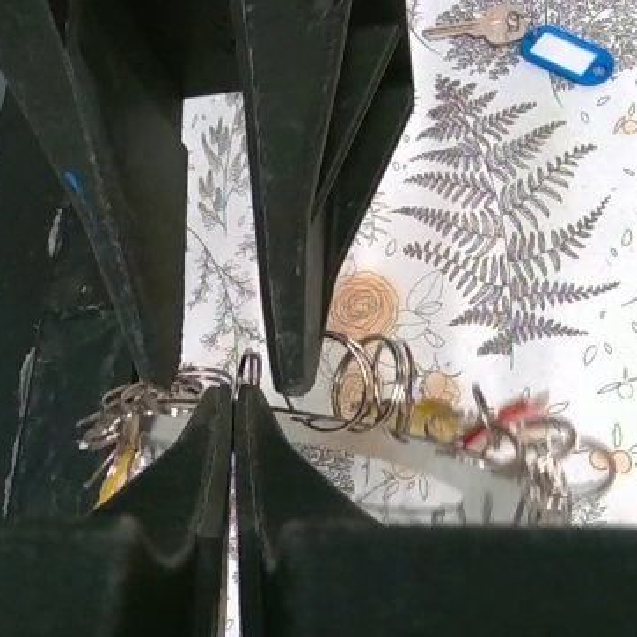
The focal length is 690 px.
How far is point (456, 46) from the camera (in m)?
0.38
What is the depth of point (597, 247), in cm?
32.5
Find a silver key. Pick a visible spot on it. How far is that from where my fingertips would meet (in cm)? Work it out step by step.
Where the fingertips would meet: pixel (235, 401), depth ≈ 14.9 cm
Silver key: pixel (505, 23), depth ≈ 37.1 cm
Forward = object depth − fingertip depth = 37.1 − 14.9 = 22.2 cm
Right of the fingertips ≈ 14.4 cm
Down from the fingertips ≈ -17.5 cm
Straight-line distance = √(forward² + right² + down²) = √(22.2² + 14.4² + (-17.5)²) = 31.7 cm
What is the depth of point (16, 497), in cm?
37.7
